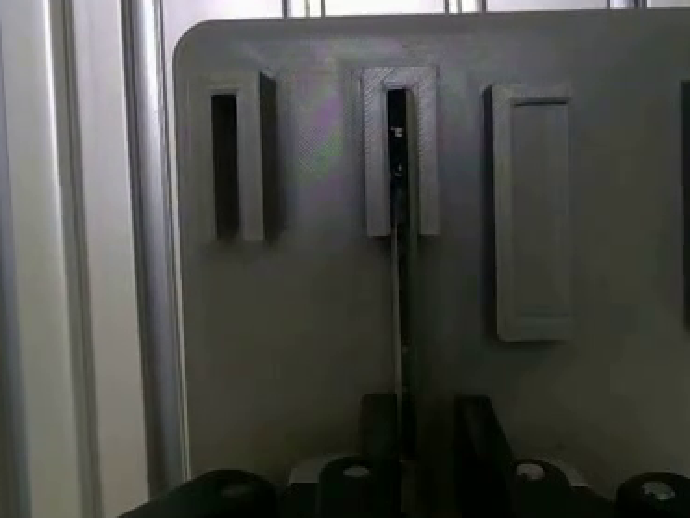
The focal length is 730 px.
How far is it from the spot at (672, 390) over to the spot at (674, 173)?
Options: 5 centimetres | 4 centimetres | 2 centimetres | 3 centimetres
5 centimetres
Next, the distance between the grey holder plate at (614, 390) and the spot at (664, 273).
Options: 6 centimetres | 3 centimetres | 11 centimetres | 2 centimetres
3 centimetres
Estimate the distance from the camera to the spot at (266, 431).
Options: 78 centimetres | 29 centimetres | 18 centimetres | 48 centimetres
18 centimetres
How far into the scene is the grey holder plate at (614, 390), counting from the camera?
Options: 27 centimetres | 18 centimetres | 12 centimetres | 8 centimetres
18 centimetres
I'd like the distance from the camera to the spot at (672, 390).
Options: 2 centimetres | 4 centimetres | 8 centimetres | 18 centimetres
18 centimetres
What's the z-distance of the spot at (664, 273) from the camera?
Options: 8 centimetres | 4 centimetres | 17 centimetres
17 centimetres
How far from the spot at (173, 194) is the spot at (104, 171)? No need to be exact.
2 centimetres
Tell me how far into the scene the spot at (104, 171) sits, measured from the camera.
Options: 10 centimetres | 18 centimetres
18 centimetres
